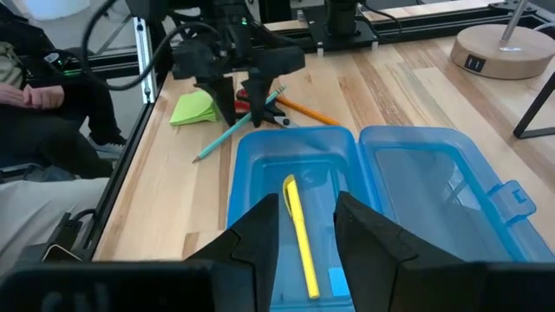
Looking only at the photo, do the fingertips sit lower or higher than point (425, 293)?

Higher.

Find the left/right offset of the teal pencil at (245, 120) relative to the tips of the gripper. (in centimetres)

left: 6.6

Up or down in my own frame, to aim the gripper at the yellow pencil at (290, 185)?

down

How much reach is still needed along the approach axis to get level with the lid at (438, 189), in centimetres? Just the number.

18.5

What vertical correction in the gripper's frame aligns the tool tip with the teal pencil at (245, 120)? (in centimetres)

down: 4.0

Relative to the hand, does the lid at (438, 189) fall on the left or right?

right

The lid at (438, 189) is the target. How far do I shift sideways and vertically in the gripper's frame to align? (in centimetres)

right: 16.5, then down: 8.7

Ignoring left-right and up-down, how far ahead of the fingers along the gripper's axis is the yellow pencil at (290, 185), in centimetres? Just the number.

19.3

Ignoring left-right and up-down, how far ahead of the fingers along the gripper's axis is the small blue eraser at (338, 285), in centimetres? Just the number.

10.0

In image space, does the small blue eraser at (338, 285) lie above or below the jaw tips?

Below.

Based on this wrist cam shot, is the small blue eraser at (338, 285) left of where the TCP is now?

No.

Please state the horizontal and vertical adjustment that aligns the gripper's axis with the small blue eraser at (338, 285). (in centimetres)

right: 4.1, then down: 14.1

